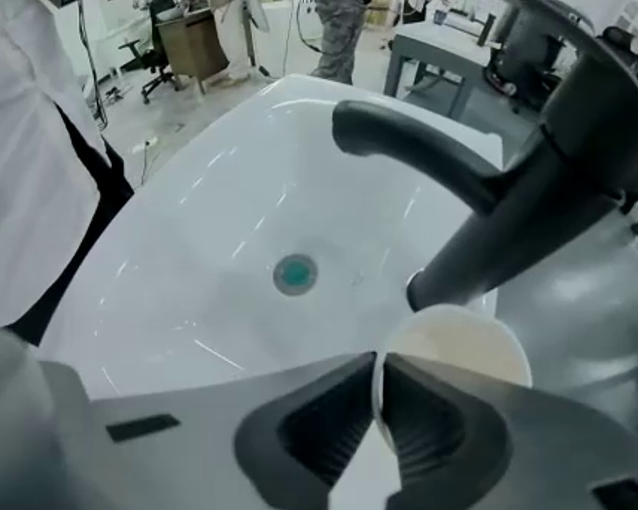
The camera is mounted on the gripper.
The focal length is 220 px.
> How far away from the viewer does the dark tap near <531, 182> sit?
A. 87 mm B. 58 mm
B
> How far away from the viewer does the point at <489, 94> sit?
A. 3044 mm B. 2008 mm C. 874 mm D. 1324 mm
D
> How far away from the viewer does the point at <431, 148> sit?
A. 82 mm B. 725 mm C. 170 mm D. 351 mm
A
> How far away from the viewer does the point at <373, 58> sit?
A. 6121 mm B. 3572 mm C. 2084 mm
C
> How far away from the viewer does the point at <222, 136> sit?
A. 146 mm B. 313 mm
B
